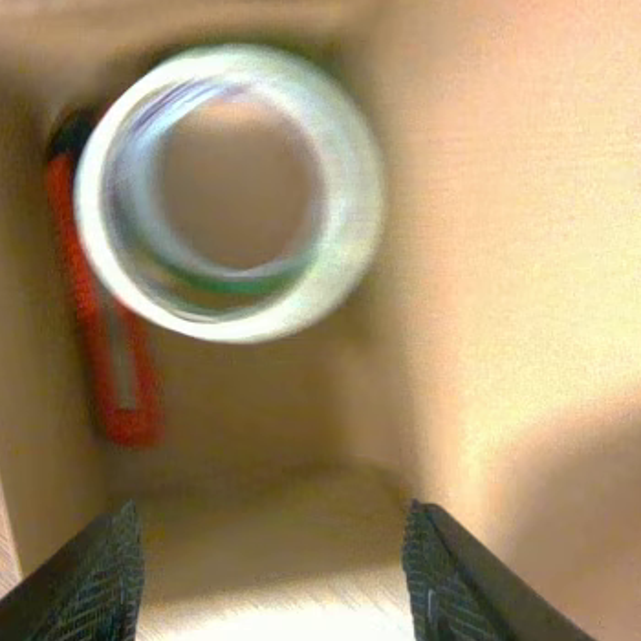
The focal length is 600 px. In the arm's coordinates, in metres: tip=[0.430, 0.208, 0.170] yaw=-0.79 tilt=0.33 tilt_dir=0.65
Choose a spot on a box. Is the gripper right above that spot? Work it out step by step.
Box: pixel (548, 380)
Spot straight below the gripper: (261, 350)
Offset right in the image ≈ 0.093 m
Offset up in the image ≈ 0.003 m
Image right, in the arm's axes = (cos(yaw), sin(yaw)) = (cos(-0.79), sin(-0.79)) = (0.704, -0.710)
Image up, in the arm's axes = (-sin(yaw), cos(yaw)) = (0.710, 0.704)
Move = offset right × image right + offset up × image up = 0.093 × (0.704, -0.710) + 0.003 × (0.710, 0.704) = (0.068, -0.064) m
Goal = tip + move = (0.430, 0.208) + (0.068, -0.064) = (0.498, 0.144) m
Length of the move = √(0.068² + (-0.064)²) = 0.093 m
Lined up (within 0.02 m)? 0.093 ≥ 0.02, so no
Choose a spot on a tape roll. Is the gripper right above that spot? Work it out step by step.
Tape roll: pixel (268, 74)
Spot straight below the gripper: (261, 350)
Offset right in the image ≈ 0.000 m
Offset up in the image ≈ 0.103 m
Image right, in the arm's axes = (cos(yaw), sin(yaw)) = (cos(-0.79), sin(-0.79)) = (0.704, -0.710)
Image up, in the arm's axes = (-sin(yaw), cos(yaw)) = (0.710, 0.704)
Move = offset right × image right + offset up × image up = 0.000 × (0.704, -0.710) + 0.103 × (0.710, 0.704) = (0.073, 0.073) m
Goal = tip + move = (0.430, 0.208) + (0.073, 0.073) = (0.503, 0.281) m
Length of the move = √(0.073² + 0.073²) = 0.103 m
Lined up (within 0.02 m)? 0.103 ≥ 0.02, so no
